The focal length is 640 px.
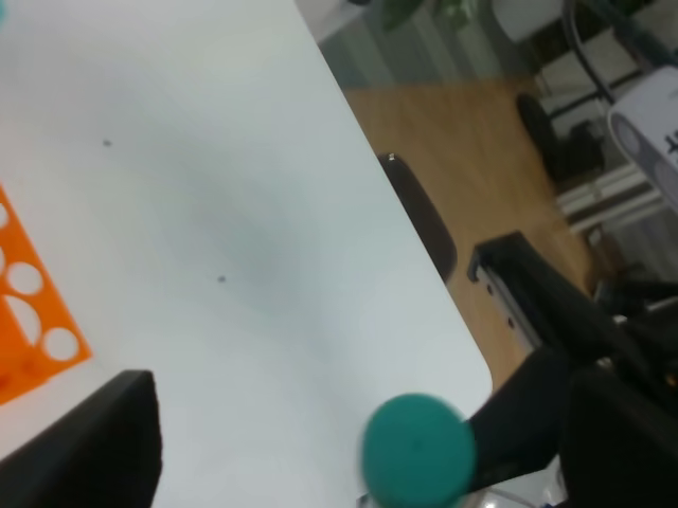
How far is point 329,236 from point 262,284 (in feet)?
0.33

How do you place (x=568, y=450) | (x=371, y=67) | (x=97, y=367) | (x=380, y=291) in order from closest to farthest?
(x=568, y=450) → (x=97, y=367) → (x=380, y=291) → (x=371, y=67)

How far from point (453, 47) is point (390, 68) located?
72.1 cm

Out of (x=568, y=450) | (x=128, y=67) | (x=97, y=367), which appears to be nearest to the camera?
(x=568, y=450)

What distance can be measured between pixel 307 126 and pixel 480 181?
232.9 cm

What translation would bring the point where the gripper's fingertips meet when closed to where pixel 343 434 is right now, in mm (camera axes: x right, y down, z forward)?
(-4, 101, 353)

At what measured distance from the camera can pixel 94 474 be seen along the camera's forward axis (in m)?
0.10

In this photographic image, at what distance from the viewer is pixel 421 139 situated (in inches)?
101.77

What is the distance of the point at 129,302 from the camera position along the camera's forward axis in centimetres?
39.5

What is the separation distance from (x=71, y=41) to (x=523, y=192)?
9.524ft

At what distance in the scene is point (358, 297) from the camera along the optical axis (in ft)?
1.82

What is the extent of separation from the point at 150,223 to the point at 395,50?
249.2 centimetres

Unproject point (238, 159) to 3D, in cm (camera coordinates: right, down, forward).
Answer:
(-8.5, -7.9, 51.3)

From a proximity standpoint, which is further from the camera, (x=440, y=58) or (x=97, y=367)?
(x=440, y=58)

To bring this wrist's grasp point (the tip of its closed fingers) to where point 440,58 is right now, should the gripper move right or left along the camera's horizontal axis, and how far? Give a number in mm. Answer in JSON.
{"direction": "right", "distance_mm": 445}

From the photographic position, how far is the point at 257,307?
0.47 m

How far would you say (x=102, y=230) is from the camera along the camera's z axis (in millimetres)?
401

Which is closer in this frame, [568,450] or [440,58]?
[568,450]

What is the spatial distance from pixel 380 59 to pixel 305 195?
2.20 metres

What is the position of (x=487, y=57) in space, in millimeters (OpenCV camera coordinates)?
(771, -1081, 3493)

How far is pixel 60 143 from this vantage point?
405 millimetres

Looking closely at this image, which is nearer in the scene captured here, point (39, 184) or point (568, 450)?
point (568, 450)

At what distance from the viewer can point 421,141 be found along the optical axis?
2.58 m

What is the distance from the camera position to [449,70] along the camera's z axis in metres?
3.07

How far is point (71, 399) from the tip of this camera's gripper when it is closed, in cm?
27.4

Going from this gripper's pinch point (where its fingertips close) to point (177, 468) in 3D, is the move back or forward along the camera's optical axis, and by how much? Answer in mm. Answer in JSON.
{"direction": "forward", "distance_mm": 250}

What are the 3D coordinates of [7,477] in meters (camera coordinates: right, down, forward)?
(-0.044, 0.029, 0.084)
